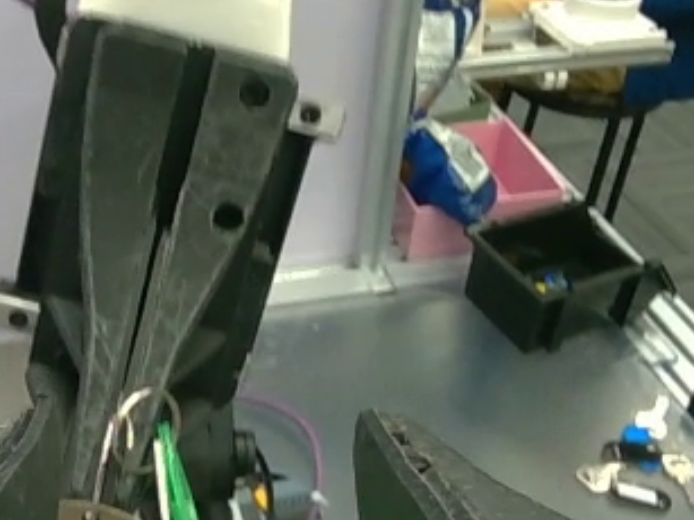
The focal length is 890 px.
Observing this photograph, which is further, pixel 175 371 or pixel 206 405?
pixel 206 405

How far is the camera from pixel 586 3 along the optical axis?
4.602ft

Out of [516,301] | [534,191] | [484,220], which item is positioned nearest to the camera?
[516,301]

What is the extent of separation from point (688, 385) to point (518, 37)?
2.454 feet

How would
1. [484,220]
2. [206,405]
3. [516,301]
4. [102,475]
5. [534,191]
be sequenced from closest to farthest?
[102,475] < [206,405] < [516,301] < [484,220] < [534,191]

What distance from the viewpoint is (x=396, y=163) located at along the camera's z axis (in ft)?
2.902

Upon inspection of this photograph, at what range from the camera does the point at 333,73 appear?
819mm

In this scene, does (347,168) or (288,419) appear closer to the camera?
(288,419)

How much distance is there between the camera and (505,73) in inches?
53.16

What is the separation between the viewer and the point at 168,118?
218mm

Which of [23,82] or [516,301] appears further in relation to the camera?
[516,301]

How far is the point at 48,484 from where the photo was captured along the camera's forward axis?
0.426 ft

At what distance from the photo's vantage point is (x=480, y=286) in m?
0.896

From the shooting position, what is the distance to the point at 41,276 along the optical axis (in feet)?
0.785

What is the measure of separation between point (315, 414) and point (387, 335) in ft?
0.429

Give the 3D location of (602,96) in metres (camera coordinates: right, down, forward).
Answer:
(0.421, -0.272, 1.570)

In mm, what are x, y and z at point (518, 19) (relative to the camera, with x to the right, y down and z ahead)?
(268, -381, 1484)

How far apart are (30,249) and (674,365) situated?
2.447 ft

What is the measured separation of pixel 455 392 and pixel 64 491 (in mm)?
662

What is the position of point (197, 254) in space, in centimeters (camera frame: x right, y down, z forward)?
(-3.6, -0.1, 21.0)

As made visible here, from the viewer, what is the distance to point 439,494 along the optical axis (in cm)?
10.0

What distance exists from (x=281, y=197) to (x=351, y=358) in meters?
0.597

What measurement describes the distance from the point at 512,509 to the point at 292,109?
0.150m
